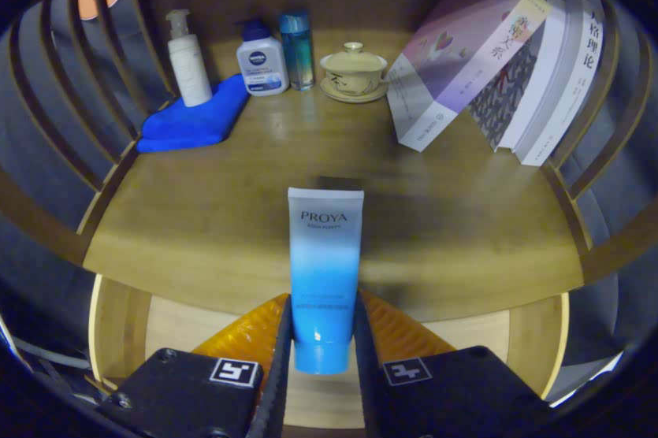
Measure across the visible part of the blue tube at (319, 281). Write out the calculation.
Physical span: about 3.4 cm
Edge pixels: (290, 280), (357, 283)
Span in the image = sqrt((357 - 290)^2 + (283 - 280)^2) = 67 px
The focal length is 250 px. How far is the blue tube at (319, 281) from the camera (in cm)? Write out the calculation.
Depth = focal length * physical span / span in the image = 250 * 3.4 / 67 = 12.7 cm
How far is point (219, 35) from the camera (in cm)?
33.9
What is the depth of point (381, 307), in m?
0.119
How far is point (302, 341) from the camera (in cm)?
11.4
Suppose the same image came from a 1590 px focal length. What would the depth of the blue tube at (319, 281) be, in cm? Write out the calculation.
Depth = focal length * physical span / span in the image = 1590 * 3.4 / 67 = 80.7 cm
